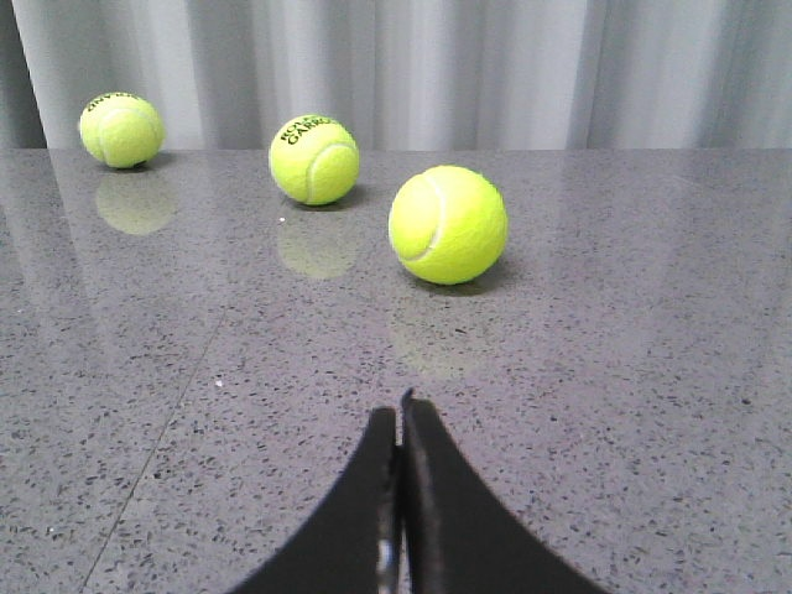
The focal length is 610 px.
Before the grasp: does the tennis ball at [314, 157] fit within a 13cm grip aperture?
yes
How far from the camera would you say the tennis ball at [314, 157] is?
0.443m
